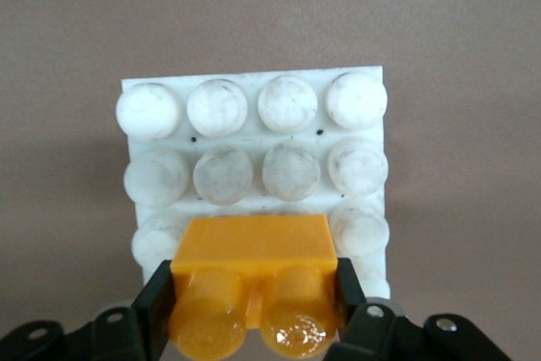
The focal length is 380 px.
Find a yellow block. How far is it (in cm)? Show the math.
Position in the image: (246, 271)
Endpoints: (175, 288), (333, 288)
Size in pixels = 333 - 175 = 158 px
Physical size ≈ 5.9 cm
Depth = focal length · physical size / size in pixels = 380 · 5.9 / 158 = 14.2 cm
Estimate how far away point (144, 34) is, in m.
0.18
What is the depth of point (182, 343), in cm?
12.5
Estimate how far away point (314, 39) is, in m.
0.18
